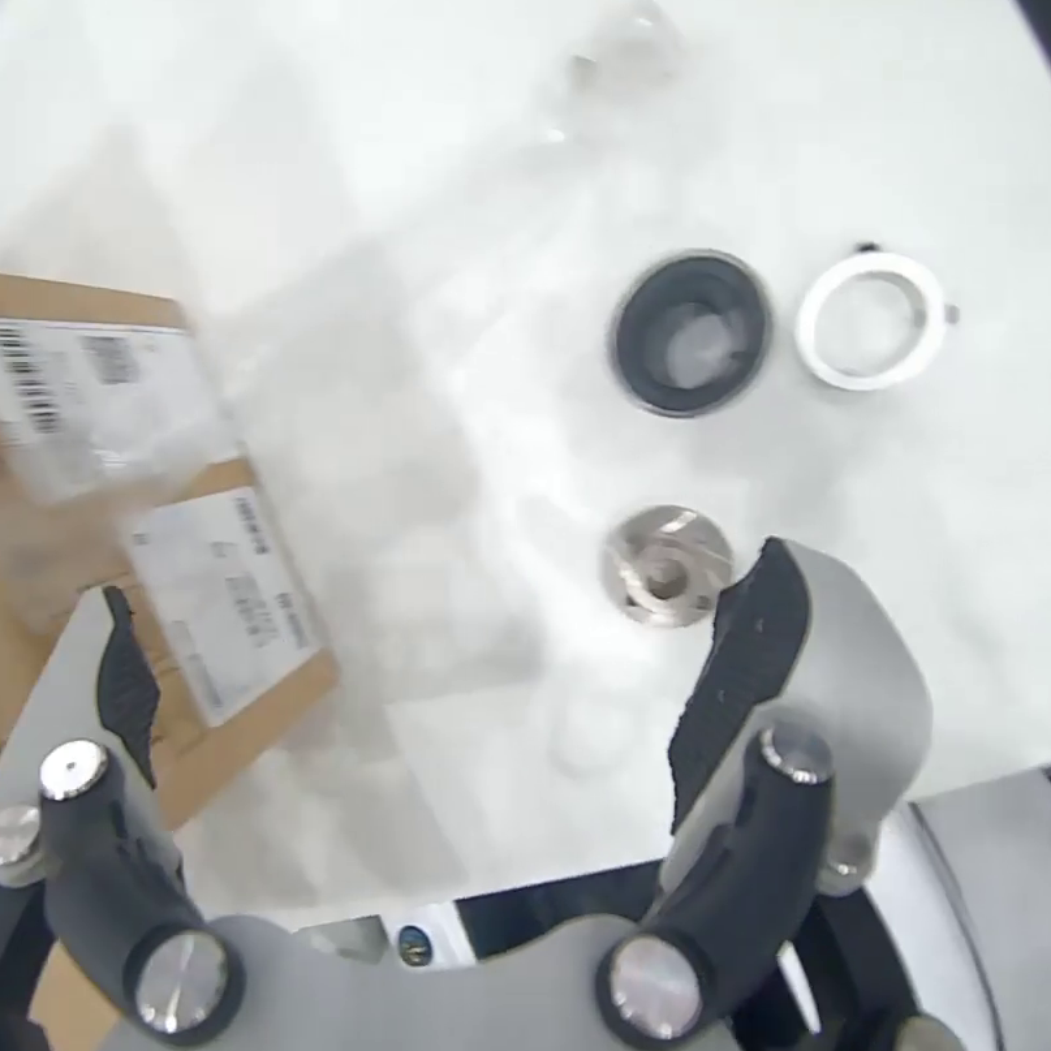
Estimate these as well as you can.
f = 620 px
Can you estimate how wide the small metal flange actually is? 2.3 in.
